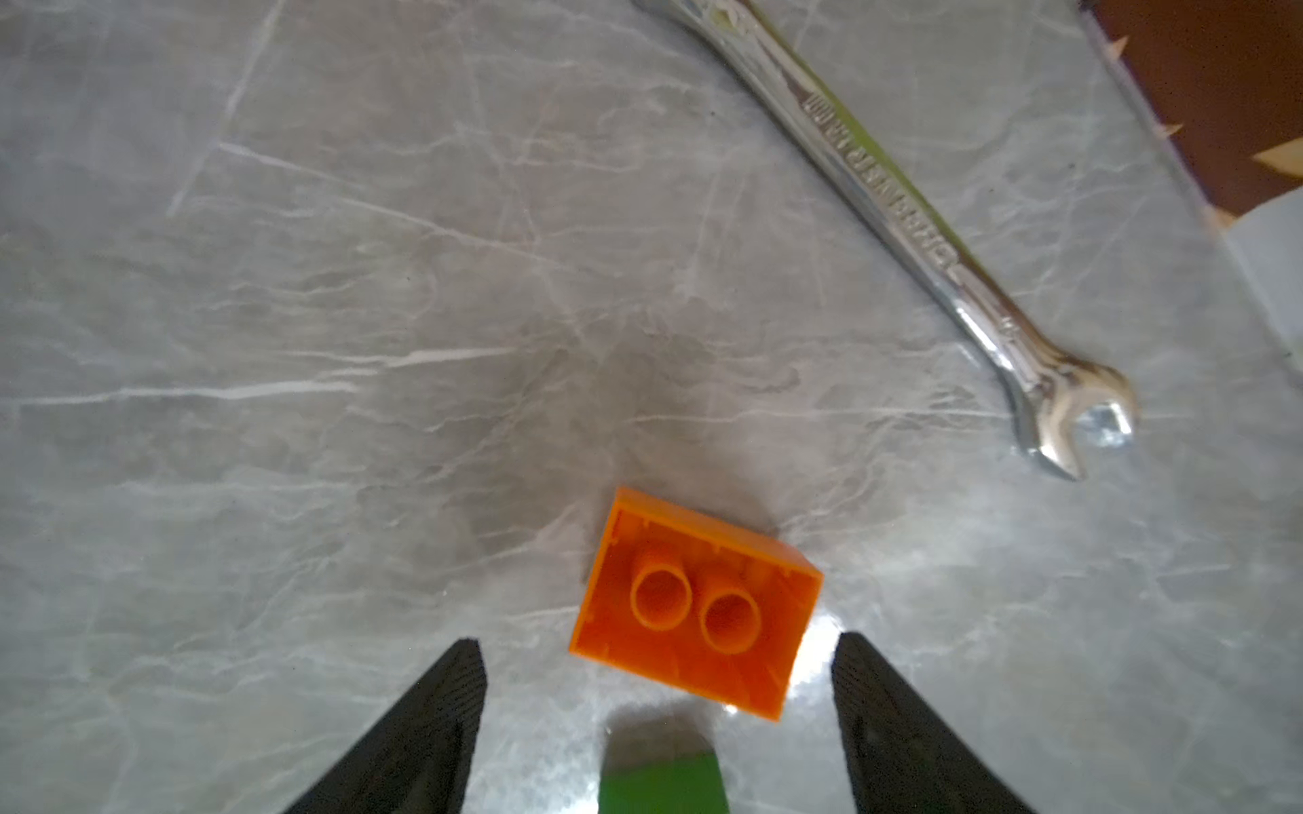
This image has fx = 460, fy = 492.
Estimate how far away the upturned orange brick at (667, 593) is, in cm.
10.2
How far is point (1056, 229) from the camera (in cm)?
12.5
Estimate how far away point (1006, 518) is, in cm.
12.6
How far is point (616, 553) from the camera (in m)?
0.102
